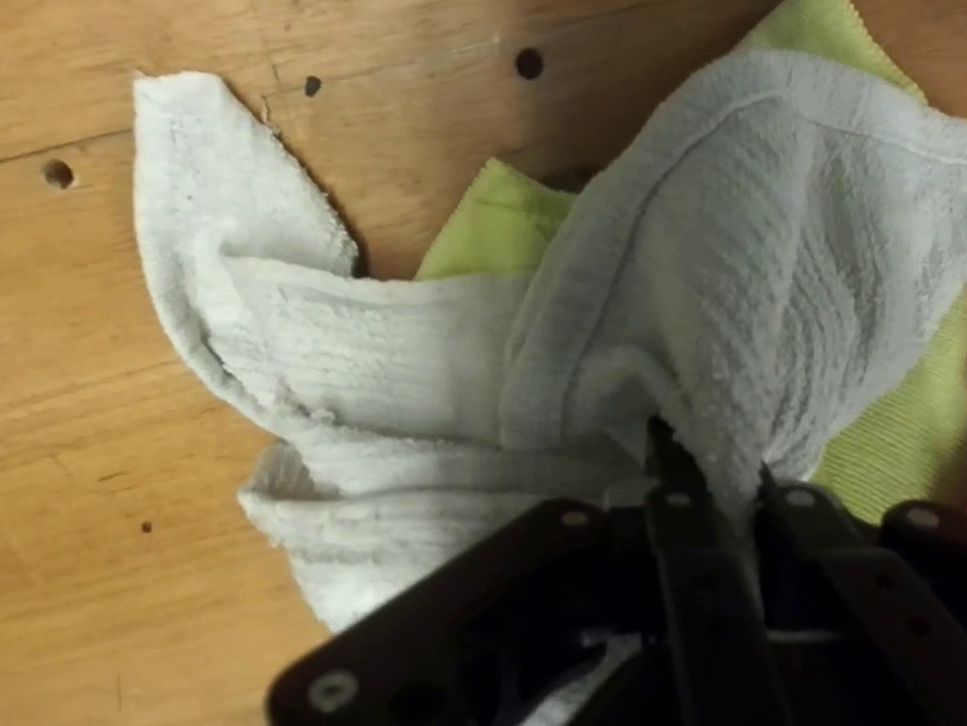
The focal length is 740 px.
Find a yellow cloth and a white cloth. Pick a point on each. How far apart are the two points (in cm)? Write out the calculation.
Yellow cloth: at (903, 455), depth: about 21.3 cm
White cloth: at (764, 253), depth: about 15.6 cm
Difference across the image: about 7.5 cm
Depth difference = 21.3 - 15.6 = 5.7 cm
Distance = sqrt(difference across the image^2 + depth difference^2) = sqrt(7.5^2 + 5.7^2) = 9.4 cm
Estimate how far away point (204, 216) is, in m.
0.25
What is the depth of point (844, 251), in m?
0.18
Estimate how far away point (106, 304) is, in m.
0.26
